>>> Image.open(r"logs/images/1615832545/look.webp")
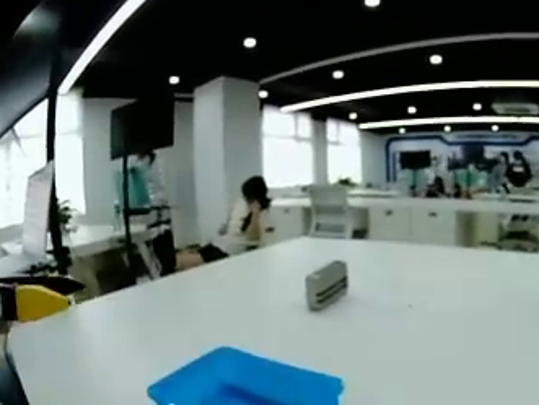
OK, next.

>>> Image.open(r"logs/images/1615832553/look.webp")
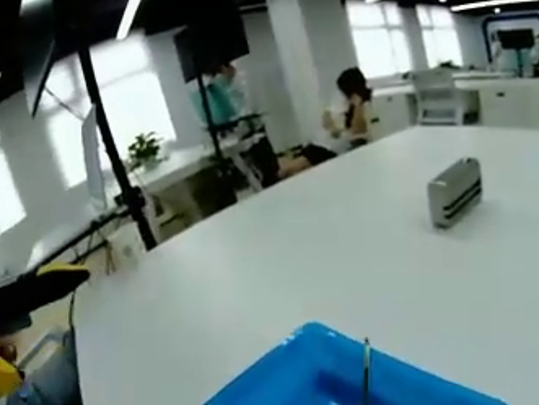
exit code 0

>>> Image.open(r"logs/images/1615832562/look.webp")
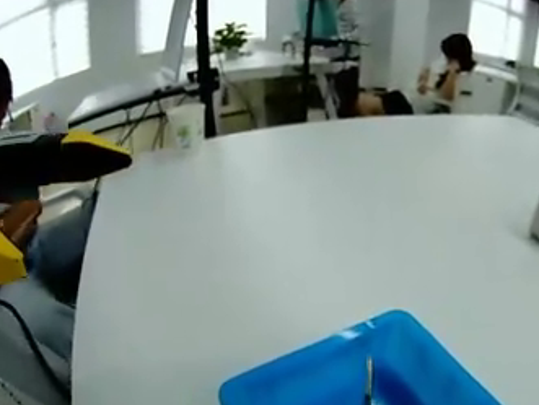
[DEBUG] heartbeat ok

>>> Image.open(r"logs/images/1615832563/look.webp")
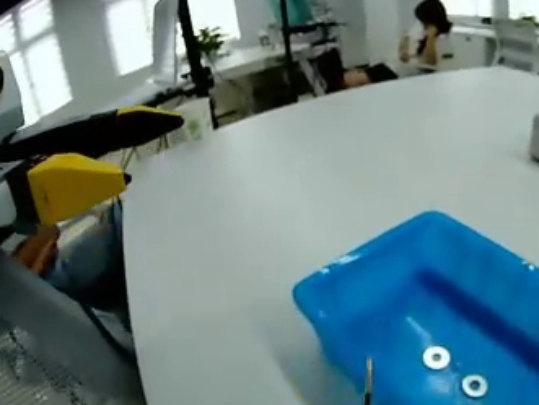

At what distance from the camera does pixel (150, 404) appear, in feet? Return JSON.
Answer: {"answer_ft": 0.7}
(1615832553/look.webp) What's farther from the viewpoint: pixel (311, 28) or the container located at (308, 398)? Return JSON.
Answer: {"answer": "pixel (311, 28)"}
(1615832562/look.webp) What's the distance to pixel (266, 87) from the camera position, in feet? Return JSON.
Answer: {"answer_ft": 9.3}
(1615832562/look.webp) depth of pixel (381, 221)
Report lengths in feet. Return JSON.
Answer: {"answer_ft": 1.2}
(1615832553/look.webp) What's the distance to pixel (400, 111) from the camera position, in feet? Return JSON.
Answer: {"answer_ft": 9.8}
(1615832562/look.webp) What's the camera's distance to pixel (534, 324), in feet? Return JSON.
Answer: {"answer_ft": 0.7}
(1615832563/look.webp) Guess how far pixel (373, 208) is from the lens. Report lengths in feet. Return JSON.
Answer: {"answer_ft": 1.1}
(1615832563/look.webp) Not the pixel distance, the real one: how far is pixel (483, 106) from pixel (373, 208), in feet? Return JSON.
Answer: {"answer_ft": 1.4}
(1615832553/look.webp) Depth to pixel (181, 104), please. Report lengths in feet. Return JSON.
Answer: {"answer_ft": 13.9}
